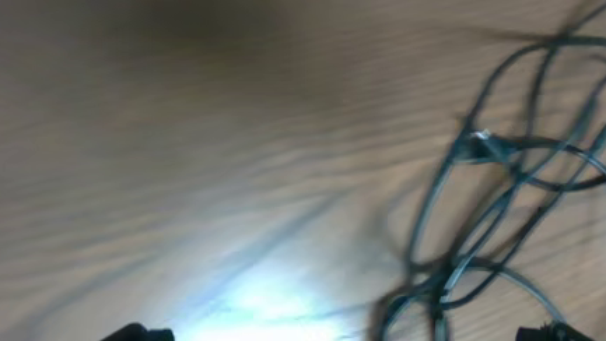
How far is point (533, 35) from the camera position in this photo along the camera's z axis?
0.303m

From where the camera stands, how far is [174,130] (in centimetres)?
26.3

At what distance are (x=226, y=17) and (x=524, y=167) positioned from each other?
0.706 ft

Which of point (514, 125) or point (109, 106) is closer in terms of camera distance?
point (109, 106)

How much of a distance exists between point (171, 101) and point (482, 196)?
0.665 feet

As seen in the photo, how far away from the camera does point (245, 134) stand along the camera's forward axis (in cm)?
26.9

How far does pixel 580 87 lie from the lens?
30.8cm

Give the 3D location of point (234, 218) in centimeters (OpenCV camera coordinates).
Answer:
(-3.9, 2.8, 26.7)

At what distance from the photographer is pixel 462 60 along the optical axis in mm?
293

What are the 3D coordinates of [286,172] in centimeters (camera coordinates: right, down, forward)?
(-0.9, 0.1, 27.3)

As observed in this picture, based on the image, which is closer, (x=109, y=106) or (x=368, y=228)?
(x=109, y=106)

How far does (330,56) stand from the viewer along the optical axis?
0.915 feet

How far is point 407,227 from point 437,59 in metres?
0.110

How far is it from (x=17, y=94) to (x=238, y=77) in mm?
113

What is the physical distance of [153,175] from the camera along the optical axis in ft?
0.855

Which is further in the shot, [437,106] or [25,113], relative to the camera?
[437,106]

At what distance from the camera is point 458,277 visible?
0.286 m

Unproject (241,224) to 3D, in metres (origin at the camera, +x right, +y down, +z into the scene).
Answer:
(-0.035, 0.031, 0.268)

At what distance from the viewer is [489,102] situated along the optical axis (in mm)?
296

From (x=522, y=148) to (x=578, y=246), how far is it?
0.085m

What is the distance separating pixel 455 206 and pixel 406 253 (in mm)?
46
